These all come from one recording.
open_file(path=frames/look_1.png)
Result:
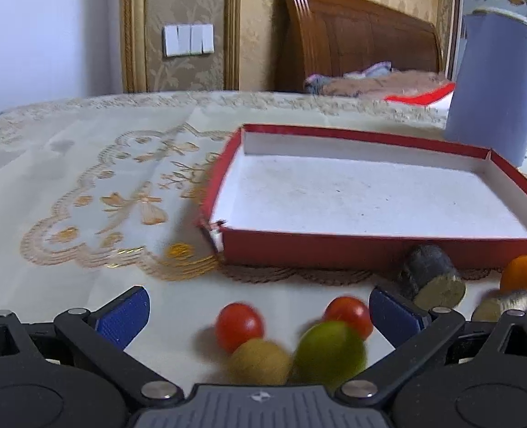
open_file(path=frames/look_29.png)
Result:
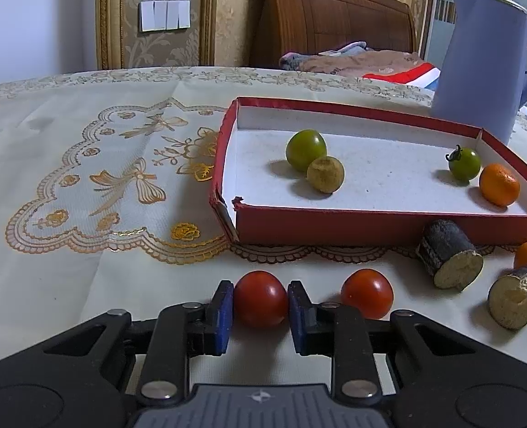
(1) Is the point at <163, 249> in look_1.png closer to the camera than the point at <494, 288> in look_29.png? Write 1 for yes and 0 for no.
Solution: 0
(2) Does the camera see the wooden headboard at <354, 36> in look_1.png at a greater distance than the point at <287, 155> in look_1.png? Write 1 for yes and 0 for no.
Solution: 1
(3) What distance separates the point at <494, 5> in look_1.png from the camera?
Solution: About 2.366 m
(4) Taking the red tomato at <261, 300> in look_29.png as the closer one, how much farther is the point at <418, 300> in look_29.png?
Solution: About 0.031 m
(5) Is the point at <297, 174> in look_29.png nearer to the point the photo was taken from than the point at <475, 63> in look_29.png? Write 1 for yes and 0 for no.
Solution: 1
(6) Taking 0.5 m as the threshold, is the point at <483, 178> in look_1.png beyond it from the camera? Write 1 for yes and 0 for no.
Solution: 0
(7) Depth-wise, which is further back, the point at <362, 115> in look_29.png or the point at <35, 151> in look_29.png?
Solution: The point at <362, 115> in look_29.png
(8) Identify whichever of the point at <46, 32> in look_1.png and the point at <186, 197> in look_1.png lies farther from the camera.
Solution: The point at <46, 32> in look_1.png
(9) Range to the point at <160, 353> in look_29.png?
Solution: About 0.073 m
